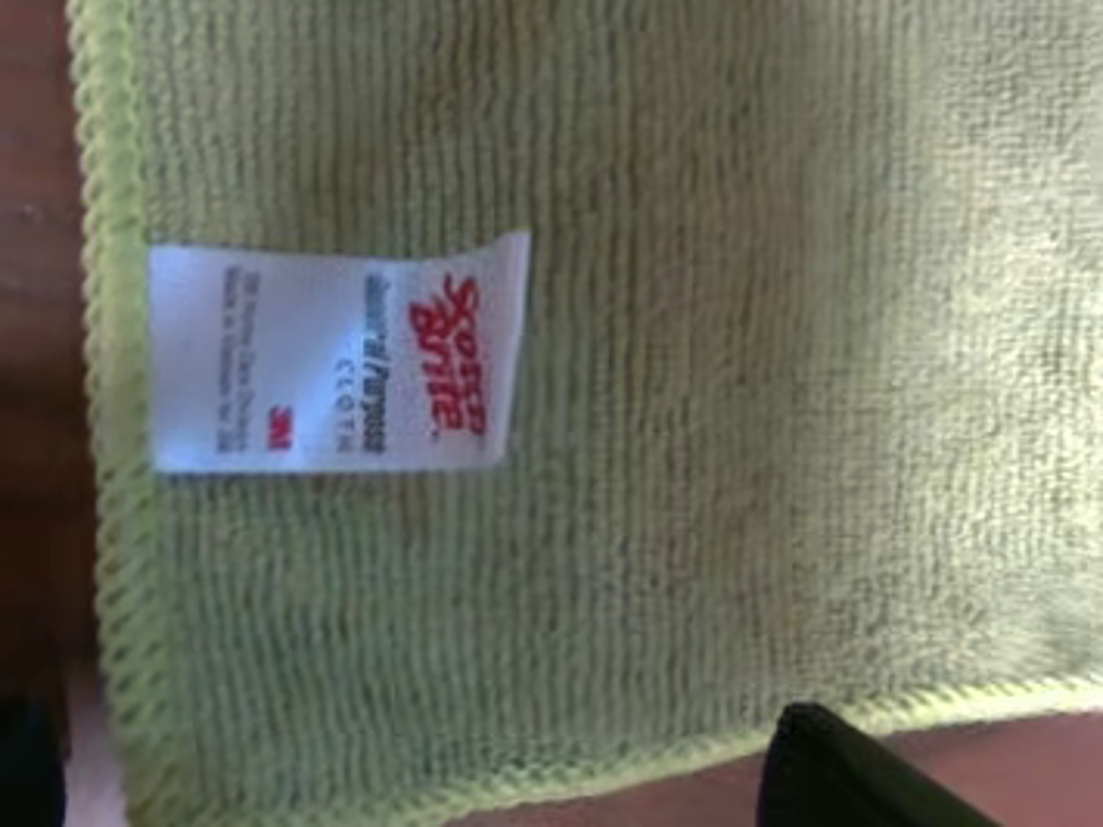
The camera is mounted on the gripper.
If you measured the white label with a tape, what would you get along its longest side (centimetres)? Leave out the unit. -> 3.5
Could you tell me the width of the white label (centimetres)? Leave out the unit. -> 2.0
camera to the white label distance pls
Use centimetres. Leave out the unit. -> 9.7
